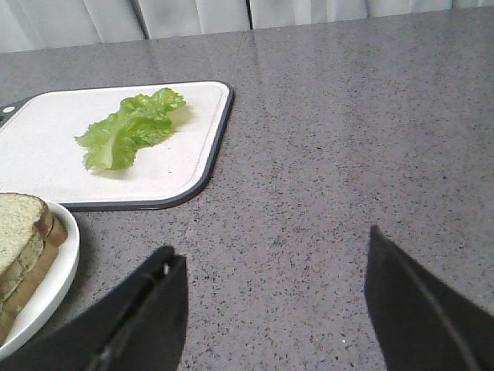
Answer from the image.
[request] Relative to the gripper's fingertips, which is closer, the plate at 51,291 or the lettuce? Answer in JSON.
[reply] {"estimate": "plate"}
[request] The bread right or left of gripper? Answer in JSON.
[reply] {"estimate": "left"}
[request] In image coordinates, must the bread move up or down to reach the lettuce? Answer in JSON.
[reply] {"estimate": "up"}
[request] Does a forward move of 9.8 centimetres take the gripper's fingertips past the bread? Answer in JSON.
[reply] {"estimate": false}
